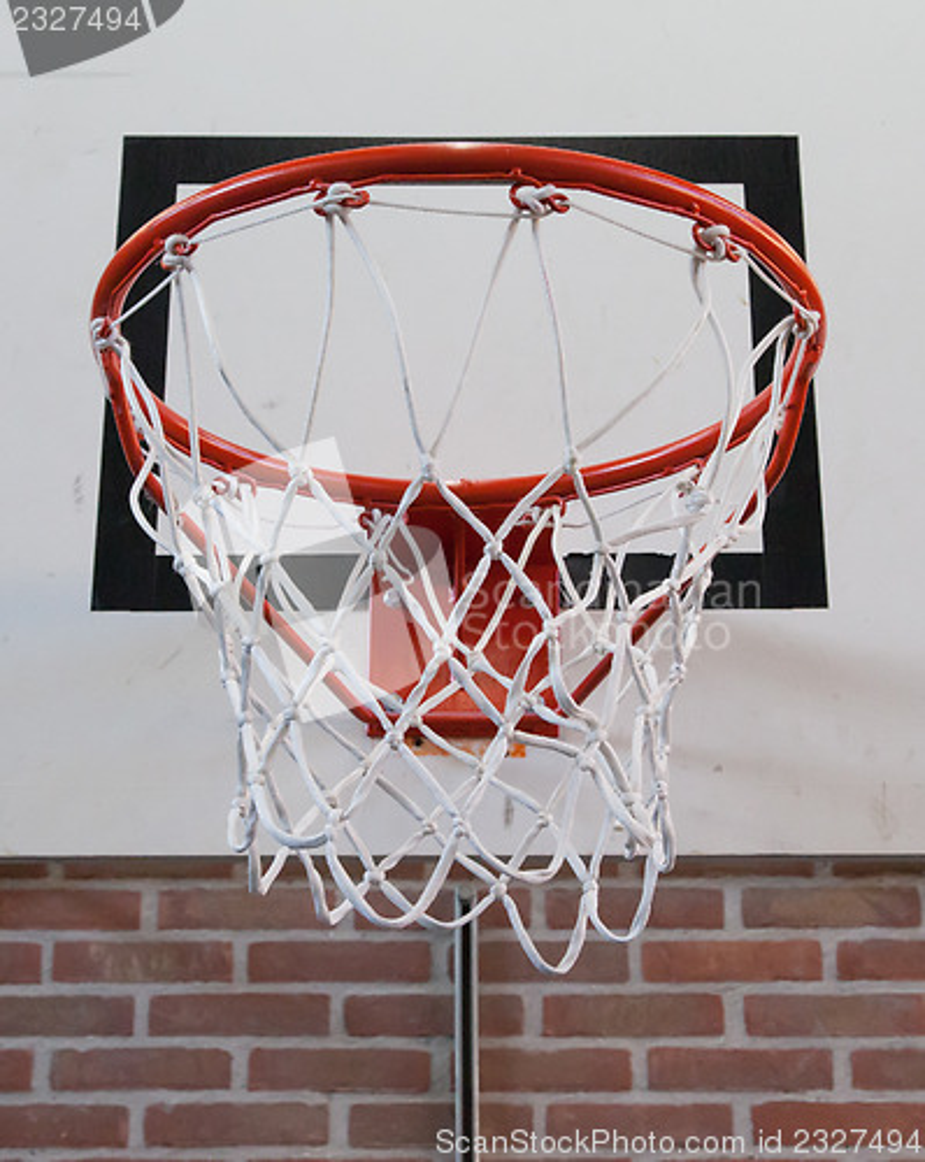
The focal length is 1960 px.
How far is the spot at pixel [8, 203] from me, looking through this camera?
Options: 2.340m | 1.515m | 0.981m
2.340m
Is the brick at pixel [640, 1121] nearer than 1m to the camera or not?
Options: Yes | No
No
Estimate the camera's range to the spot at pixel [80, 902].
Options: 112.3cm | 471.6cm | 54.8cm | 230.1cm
230.1cm
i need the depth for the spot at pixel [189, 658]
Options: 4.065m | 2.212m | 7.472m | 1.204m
2.212m
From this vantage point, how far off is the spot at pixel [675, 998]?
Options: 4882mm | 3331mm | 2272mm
2272mm
